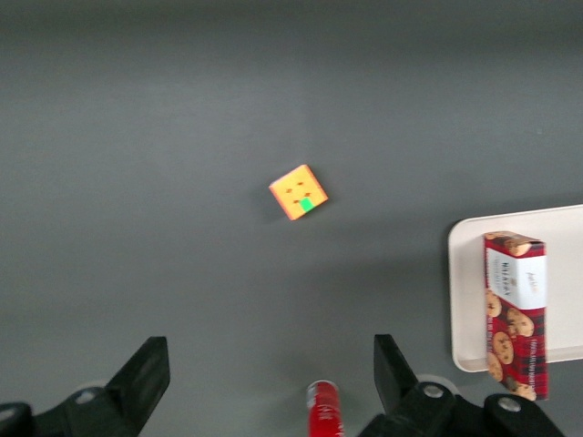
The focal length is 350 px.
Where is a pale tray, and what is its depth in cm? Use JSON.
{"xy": [468, 300], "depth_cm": 56.7}
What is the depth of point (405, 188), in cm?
52.8
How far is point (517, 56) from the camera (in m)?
0.495
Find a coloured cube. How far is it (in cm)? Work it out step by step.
Location: (300, 192)
Opposite edges: (280, 204), (317, 180)
Size in the image = √((317 − 280)² + (204 − 180)²) = 44 px
Real size ≈ 5.8 cm
Depth = focal length × real size / size in the image = 350 × 5.8 / 44 = 46.1 cm
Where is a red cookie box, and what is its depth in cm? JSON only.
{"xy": [515, 315], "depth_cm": 49.9}
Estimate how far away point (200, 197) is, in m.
0.522
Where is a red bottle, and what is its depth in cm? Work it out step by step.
Location: (323, 410)
Opposite edges: (308, 409), (340, 407)
Size in the image = √((340 − 308)² + (409 − 407)²) = 32 px
Real size ≈ 4.8 cm
Depth = focal length × real size / size in the image = 350 × 4.8 / 32 = 52.5 cm
